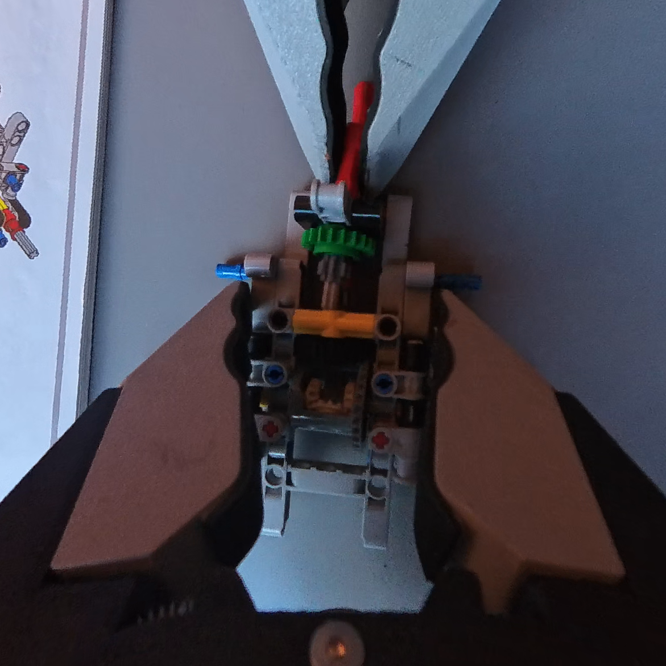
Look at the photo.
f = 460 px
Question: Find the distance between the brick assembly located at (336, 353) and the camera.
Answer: approximately 14.1 centimeters

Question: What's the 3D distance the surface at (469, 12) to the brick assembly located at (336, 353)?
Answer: approximately 9.2 centimeters

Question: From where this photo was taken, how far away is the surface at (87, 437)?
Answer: approximately 8.2 centimeters

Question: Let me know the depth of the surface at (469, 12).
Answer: approximately 10.0 centimeters

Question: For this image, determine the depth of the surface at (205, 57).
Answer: approximately 16.3 centimeters

